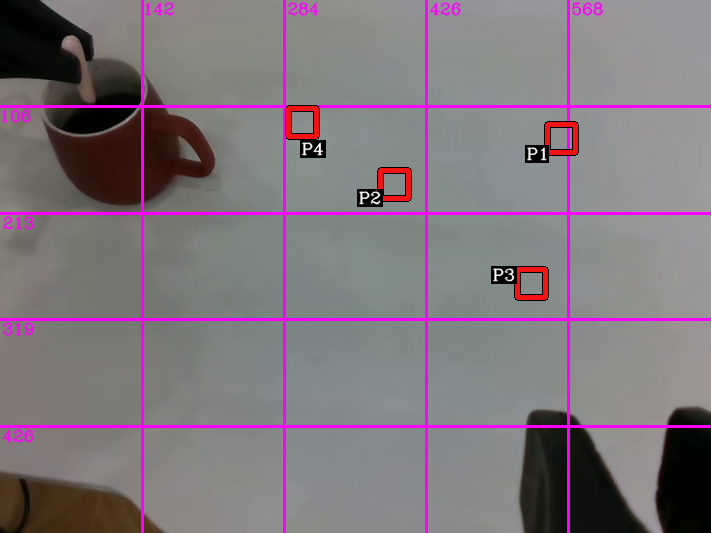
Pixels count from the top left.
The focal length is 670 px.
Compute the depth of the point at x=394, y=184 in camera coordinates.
About 58.8 centimeters.
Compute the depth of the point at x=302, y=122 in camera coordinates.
About 62.2 centimeters.
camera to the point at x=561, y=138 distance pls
About 61.5 centimeters.
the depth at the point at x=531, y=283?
About 54.1 centimeters.
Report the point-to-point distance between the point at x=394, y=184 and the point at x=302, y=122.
About 10.8 centimeters.
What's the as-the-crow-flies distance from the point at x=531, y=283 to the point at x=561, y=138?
About 15.7 centimeters.
